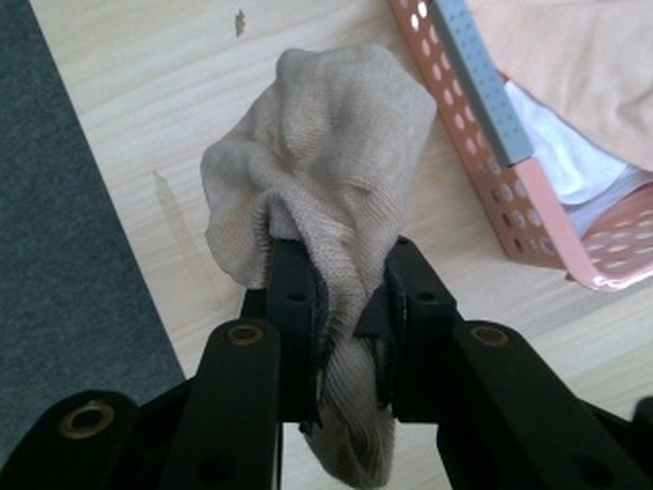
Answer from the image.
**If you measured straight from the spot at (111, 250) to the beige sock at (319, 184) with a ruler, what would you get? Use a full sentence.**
The distance of the spot at (111, 250) from the beige sock at (319, 184) is about 89.0 cm.

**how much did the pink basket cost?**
Can't tell the basket's price from a photo.

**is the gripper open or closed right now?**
It's closed on a piece of fabric, with the jaws held slightly apart by the cloth.

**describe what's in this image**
A black gripper is holding a beige knitted sock-like item over a light wood surface, with a pink perforated basket of folded fabric at the upper right and a dark grey area on the left.

